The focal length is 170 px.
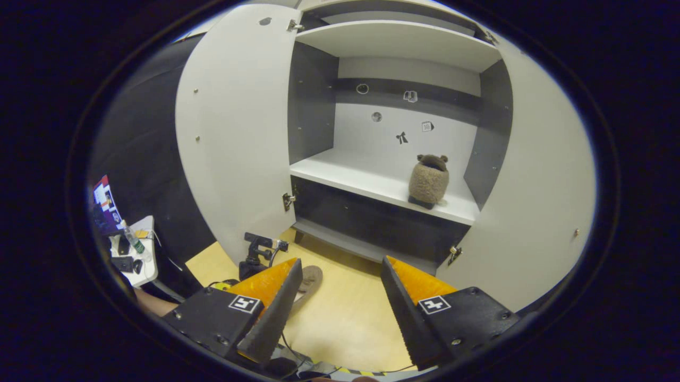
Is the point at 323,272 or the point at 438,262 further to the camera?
the point at 323,272

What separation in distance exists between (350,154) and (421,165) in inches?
13.58

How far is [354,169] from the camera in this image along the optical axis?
1.526 ft

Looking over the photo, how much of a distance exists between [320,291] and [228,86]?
60.2cm

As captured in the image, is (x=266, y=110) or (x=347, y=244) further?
(x=347, y=244)

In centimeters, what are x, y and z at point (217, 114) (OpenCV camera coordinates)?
(-21.8, -16.1, 20.4)

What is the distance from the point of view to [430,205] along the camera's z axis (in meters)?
0.298

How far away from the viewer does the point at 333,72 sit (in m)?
0.474

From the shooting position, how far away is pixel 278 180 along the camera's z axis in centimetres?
41.1

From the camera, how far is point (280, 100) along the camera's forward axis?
32.6cm

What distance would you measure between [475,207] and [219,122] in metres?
0.568

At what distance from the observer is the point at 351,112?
566mm

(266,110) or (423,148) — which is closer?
(266,110)

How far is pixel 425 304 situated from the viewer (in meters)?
0.063

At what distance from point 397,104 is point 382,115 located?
0.073m

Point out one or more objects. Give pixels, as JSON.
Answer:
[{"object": "white side table", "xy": [146, 270]}]

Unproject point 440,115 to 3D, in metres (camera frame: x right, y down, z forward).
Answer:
(0.320, -0.292, 0.421)

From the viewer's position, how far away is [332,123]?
1.978 feet
